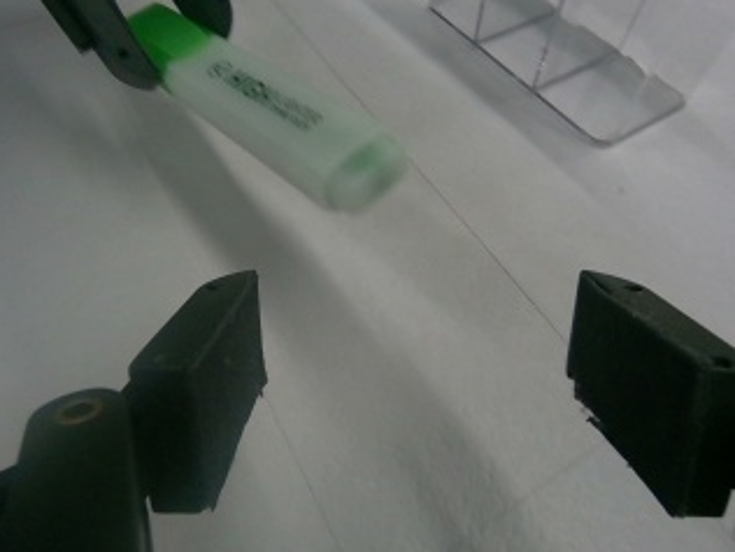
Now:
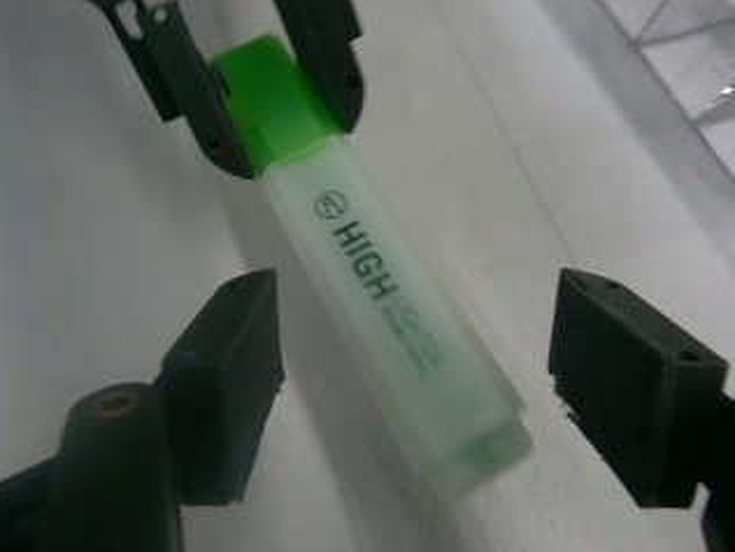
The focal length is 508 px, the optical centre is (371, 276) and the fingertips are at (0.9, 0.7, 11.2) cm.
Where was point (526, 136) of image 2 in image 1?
[398, 124]
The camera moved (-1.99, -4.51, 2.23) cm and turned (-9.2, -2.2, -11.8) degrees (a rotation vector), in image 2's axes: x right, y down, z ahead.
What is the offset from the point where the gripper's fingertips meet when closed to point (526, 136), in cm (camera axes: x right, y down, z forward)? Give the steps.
Same point in image 1: (398, 124)
Lens distortion: small
Corrected for the turn = (398, 124) rotated by (9.2, 2.2, 11.8) degrees = (461, 41)
Disparity in y = 41 − 136 = -95 px
Pixels from centre = 41 − 276 = -235 px
Depth = (focal length × move down − pixels from centre × move ahead) / disparity = (508 × (-4.51) − (-235) × 2.23) / (-95) = (-2291.08 − (-524.05)) / (-95) = -1767.03 / (-95) = 18.6 cm
Right of the camera = (x − centre x) × depth / focal length = (526 − 371) × 18.6 / 508 = 5.7 cm
Down from the camera = (y − centre y) × depth / focal length = (136 − 276) × 18.6 / 508 = -5.1 cm
From the fingertips = (right, down, depth) − fingertips = (5.7, -5.1, 18.6) − (0.9, 0.7, 11.2) = (4.8, -5.8, 7.4) cm
Is that point where the fingertips would close? no
